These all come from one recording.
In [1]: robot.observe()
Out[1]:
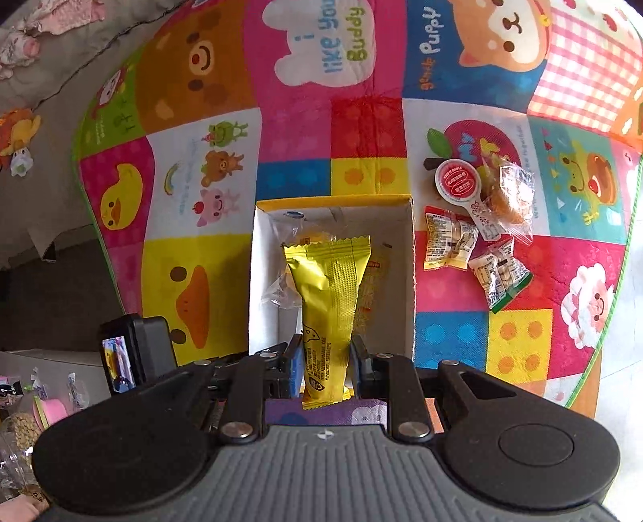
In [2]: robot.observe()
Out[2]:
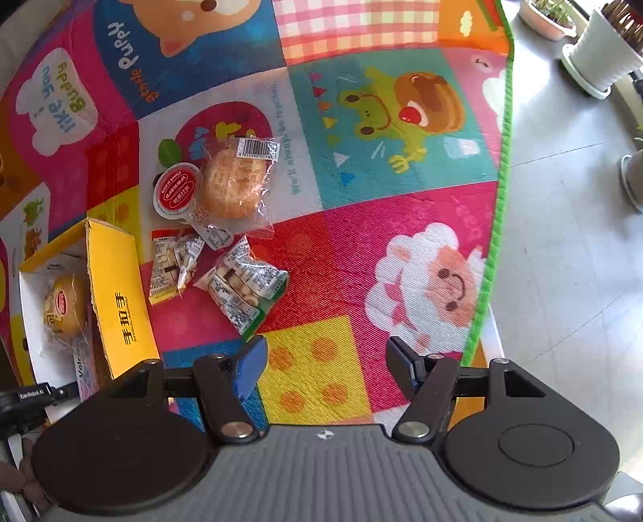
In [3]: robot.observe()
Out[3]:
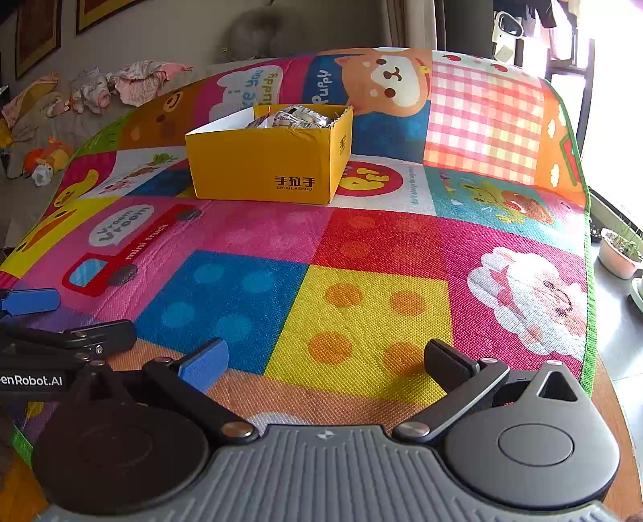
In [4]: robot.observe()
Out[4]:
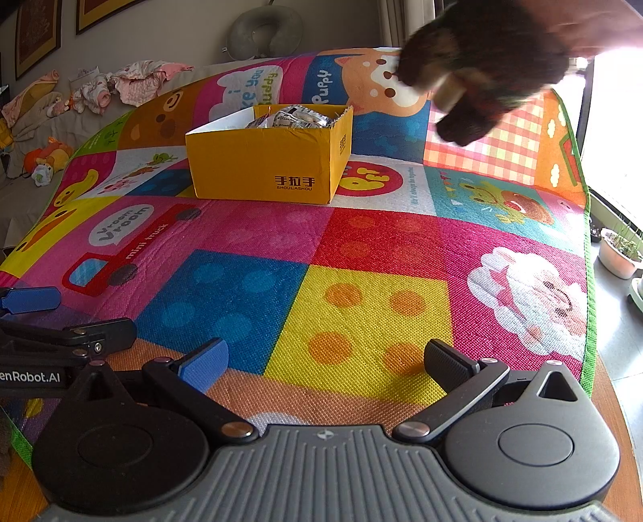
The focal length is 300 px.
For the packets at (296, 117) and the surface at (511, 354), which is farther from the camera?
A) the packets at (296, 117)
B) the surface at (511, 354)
A
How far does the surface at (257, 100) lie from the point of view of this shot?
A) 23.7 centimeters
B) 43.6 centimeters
B
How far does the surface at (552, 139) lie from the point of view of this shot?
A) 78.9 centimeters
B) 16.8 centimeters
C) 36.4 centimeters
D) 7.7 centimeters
C
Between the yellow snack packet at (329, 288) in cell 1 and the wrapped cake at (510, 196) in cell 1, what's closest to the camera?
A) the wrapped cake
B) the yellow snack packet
B
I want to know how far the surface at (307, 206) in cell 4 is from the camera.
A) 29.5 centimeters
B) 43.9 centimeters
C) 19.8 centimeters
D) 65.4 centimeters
A
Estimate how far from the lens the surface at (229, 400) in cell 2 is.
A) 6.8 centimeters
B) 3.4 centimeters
A
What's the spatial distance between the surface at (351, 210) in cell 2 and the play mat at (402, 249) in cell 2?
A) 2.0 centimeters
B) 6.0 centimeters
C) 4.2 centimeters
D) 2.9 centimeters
B
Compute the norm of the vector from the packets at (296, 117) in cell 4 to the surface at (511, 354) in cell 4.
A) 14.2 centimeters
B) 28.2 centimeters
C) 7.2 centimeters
B
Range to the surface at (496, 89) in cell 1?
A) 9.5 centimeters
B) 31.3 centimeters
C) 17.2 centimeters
B
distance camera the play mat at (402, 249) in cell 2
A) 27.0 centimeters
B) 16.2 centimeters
A
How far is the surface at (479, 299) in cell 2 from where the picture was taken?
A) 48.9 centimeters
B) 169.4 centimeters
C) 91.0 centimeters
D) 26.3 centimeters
D
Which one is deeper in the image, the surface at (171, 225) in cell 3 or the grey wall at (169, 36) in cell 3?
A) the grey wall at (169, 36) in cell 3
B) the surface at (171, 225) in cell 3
A
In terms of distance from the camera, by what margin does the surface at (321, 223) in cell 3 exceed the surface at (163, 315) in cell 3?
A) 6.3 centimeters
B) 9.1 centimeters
B
